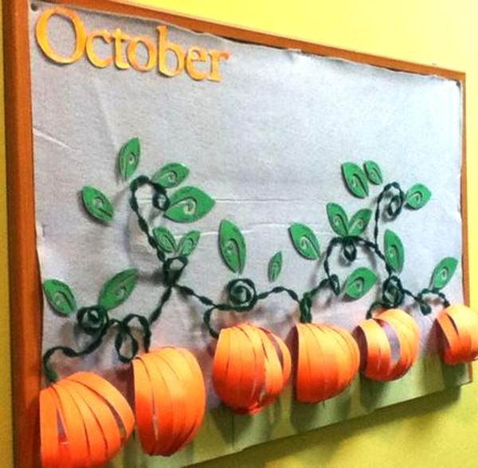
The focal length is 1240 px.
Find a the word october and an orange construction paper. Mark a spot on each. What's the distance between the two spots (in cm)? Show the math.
The word october: at (131, 50), depth ~ 256.3 cm
Orange construction paper: at (168, 399), depth ~ 251.1 cm
Offset in the image plane ~ 71.9 cm
Depth offset = 256.3 - 251.1 = 5.2 cm
Distance = sqrt(offset in the image plane**2 + depth offset**2) = sqrt(71.9**2 + 5.2**2) = 72.1 cm
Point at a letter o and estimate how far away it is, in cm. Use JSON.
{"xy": [45, 34], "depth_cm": 244.2}
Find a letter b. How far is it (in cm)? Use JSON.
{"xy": [164, 53], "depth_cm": 261.4}
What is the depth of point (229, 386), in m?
2.636
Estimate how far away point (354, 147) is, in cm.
298.5
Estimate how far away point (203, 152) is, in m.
2.685
